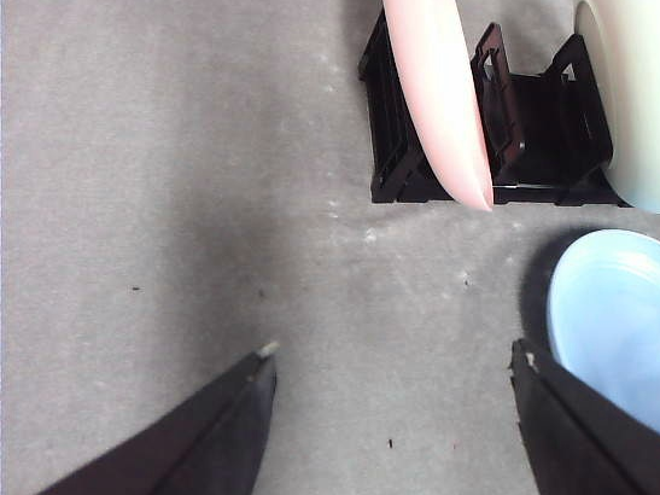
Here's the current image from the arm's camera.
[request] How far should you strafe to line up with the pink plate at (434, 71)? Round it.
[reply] Right by 2 centimeters
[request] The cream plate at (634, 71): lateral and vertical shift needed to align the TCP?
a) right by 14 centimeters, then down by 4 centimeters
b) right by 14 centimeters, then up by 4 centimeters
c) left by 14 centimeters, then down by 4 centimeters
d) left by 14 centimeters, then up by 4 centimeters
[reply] b
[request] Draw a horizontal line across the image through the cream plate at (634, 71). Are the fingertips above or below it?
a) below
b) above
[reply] a
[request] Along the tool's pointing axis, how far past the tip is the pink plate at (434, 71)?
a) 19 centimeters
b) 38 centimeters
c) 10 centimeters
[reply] a
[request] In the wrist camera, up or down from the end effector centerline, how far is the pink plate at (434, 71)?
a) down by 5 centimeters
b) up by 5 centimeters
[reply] b
